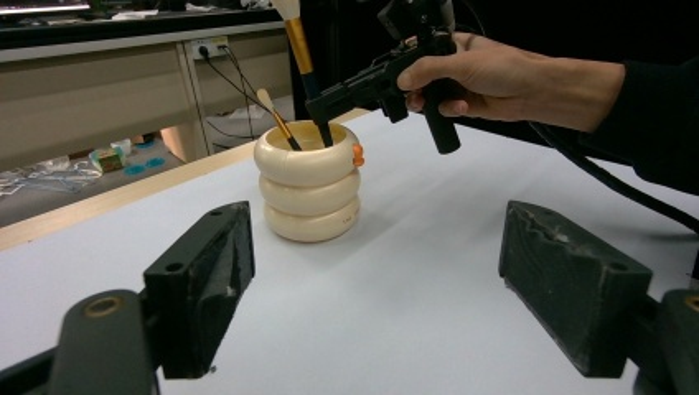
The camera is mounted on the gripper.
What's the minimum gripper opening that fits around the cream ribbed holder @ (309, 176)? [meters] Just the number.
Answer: 0.098
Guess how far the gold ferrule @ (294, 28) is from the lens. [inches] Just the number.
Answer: 12.2
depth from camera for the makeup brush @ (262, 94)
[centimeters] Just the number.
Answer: 35.5
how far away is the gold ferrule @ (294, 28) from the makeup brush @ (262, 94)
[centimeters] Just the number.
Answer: 7.4
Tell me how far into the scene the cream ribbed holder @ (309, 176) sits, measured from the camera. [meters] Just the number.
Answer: 0.316
